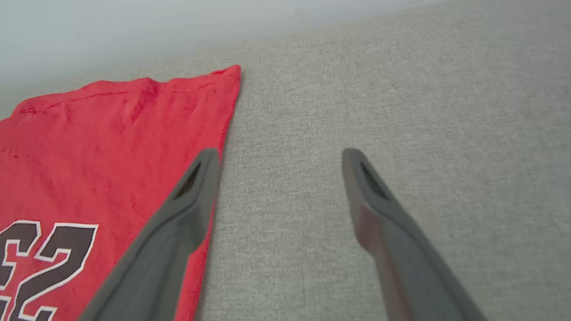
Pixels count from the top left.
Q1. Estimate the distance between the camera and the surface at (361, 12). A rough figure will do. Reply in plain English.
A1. Around 47 centimeters.

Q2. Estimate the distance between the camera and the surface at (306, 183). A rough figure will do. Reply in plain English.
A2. Around 21 centimeters.

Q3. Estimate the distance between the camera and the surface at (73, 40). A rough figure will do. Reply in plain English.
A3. Around 50 centimeters.

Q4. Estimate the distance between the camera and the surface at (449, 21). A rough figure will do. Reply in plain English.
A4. Around 28 centimeters.

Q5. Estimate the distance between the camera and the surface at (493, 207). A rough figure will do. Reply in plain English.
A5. Around 18 centimeters.

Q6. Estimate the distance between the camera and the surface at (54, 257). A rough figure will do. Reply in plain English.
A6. Around 22 centimeters.

